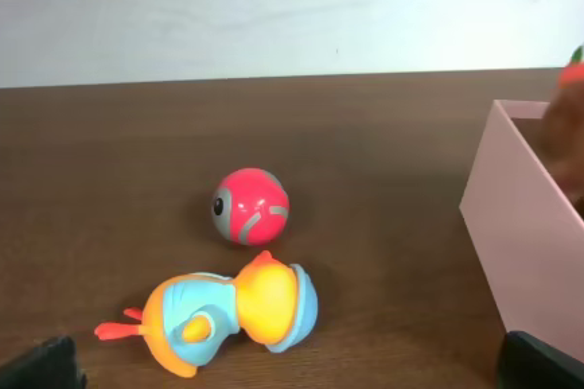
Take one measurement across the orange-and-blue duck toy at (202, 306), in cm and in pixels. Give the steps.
Actual size ≈ 4.5 cm
Endpoints: (193, 273), (216, 350)
Apparent size = √((216 - 193)² + (350 - 273)²) = 80 px
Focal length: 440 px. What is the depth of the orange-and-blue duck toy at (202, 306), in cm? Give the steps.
Distance = focal length · actual size / apparent size = 440 · 4.5 / 80 = 24.8 cm
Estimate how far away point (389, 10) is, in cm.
58.1
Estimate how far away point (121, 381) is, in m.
0.26
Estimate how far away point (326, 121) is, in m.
0.51
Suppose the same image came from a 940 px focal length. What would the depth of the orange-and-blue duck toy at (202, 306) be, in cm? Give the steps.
Distance = focal length · actual size / apparent size = 940 · 4.5 / 80 = 52.9 cm
